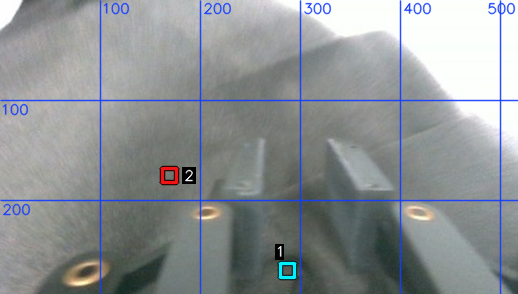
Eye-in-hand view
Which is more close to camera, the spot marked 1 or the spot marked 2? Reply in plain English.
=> The spot marked 1, it seems.
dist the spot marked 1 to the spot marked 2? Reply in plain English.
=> About 0.057 m.
